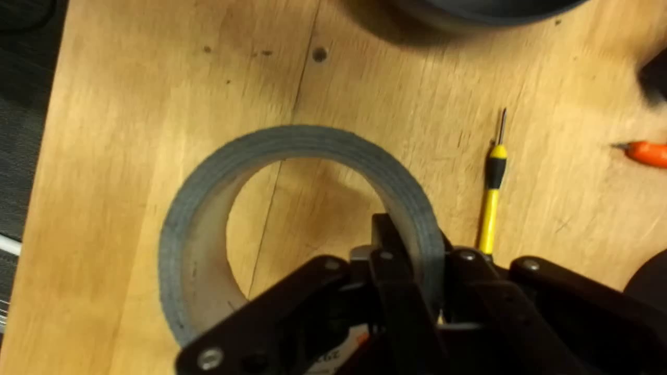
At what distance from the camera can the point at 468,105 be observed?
0.265 m

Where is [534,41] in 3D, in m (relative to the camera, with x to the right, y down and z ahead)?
(0.138, -0.103, 0.265)

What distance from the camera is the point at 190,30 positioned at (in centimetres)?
23.7

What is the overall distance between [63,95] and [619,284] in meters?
0.411

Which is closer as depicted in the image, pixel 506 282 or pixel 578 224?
pixel 506 282

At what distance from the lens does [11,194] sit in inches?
41.96

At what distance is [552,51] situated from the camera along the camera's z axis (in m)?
0.268

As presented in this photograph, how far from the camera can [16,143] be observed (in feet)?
3.444

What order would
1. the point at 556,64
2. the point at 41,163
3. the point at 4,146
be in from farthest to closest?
the point at 4,146
the point at 556,64
the point at 41,163

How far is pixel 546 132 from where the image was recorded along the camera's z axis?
0.274 metres

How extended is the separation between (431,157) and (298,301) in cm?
18.9

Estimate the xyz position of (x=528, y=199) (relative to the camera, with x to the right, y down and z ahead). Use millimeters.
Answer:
(141, 7, 279)

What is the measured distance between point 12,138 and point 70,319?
3.588 feet

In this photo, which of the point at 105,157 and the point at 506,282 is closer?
the point at 506,282

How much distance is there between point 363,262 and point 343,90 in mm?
152

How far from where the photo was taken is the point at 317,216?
0.856 feet

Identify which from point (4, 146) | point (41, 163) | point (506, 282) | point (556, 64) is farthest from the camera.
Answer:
point (4, 146)

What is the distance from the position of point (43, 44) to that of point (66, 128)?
1063 millimetres

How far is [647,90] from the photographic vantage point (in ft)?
0.919

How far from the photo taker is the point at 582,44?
27.0 cm

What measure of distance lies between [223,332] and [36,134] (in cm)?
126.1

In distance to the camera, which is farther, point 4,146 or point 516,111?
point 4,146

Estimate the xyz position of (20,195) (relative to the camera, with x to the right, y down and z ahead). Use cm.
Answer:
(-87.9, 1.5, 106.8)
